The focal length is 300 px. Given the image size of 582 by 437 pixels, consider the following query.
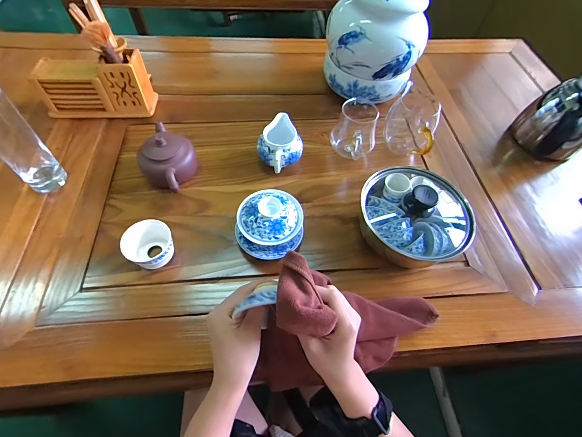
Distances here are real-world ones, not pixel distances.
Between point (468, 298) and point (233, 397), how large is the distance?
363mm

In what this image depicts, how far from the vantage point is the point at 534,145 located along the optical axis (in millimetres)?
685

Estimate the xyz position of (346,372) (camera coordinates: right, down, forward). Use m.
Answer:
(0.064, 0.178, 0.347)

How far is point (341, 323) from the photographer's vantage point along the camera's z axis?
326mm

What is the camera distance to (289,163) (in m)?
0.539

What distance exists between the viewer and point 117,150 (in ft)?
1.879

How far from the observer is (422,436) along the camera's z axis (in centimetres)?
118.4

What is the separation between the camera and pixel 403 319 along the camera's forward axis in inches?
15.94

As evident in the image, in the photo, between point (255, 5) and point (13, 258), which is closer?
point (13, 258)

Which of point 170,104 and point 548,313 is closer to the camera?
point 548,313

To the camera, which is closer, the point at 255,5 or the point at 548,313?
the point at 548,313

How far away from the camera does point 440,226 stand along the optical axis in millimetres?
446

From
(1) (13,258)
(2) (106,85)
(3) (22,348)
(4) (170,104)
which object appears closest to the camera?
(3) (22,348)

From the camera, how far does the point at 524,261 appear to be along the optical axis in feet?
1.637

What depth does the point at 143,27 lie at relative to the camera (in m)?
2.234

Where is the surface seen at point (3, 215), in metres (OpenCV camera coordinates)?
(-0.464, -0.005, 0.484)

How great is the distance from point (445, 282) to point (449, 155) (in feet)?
0.997

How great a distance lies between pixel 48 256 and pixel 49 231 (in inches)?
1.81

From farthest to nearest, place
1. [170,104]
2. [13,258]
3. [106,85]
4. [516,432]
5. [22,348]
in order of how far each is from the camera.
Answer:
[516,432] > [170,104] > [106,85] > [13,258] > [22,348]

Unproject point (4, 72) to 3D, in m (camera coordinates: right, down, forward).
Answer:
(-0.671, -0.342, 0.703)

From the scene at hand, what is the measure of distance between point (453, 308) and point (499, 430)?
1.511 meters

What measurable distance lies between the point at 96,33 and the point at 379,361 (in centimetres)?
66.6

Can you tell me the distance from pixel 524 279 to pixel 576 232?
0.594 ft
